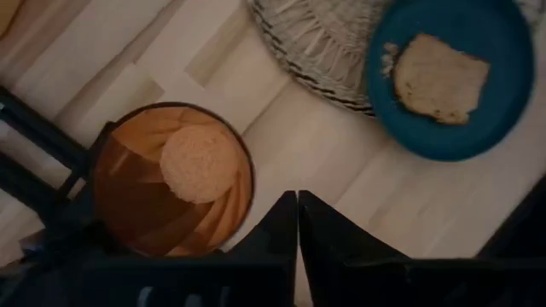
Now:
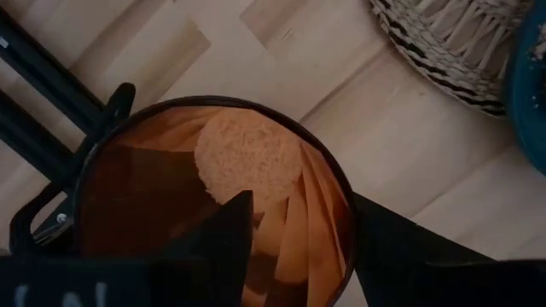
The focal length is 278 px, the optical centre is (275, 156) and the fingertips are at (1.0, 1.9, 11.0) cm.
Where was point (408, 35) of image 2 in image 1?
[302, 70]
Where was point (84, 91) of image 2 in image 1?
[65, 137]
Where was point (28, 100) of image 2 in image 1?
[17, 150]
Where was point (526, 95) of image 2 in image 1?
[385, 98]
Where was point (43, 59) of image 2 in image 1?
[31, 115]
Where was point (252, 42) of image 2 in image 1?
[195, 87]
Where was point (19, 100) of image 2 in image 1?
[9, 152]
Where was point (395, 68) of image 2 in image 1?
[300, 94]
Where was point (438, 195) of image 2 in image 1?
[351, 182]
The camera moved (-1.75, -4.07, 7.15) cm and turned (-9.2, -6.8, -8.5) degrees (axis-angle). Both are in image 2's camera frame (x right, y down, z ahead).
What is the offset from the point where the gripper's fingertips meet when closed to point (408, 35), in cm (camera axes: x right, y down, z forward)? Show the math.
Match in image 1: (302, 70)
Lens distortion: small
With the camera's turn undone = (302, 70) rotated by (9.2, 6.8, 8.5) degrees = (356, 24)
Shift in x = 356 - 408 = -52 px
Pixels from centre = 356 - 275 = 81 px
Depth = (focal length * move right - pixels from centre * move ahead) / shift = (278 * (-1.75) - 81 * 7.15) / (-52) = (-486.5 - 579.15) / (-52) = -1065.65 / (-52) = 20.5 cm
Right of the camera ≈ 9.9 cm
Down from the camera ≈ -9.0 cm
Offset = (right, down, depth) - fingertips = (9.9, -9.0, 20.5) - (1.0, 1.9, 11.0) = (8.9, -10.9, 9.5) cm
Between the fingers? no
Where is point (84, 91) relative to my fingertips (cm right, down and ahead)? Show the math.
Match in image 1: (65, 137)
Lens distortion: small
With the camera's turn undone = (65, 137) rotated by (9.2, 6.8, 8.5) degrees = (115, 67)
Shift in x = 115 - 84 = 31 px
Pixels from centre = 115 - 275 = -160 px
Depth = (focal length * move right - pixels from centre * move ahead) / shift = (278 * (-1.75) - (-160) * 7.15) / 31 = (-486.5 - (-1144)) / 31 = 657.5 / 31 = 21.2 cm
Right of the camera ≈ -14.8 cm
Down from the camera ≈ -5.0 cm
Offset = (right, down, depth) - fingertips = (-14.8, -5.0, 21.2) - (1.0, 1.9, 11.0) = (-15.8, -6.9, 10.2) cm
Between the fingers? no
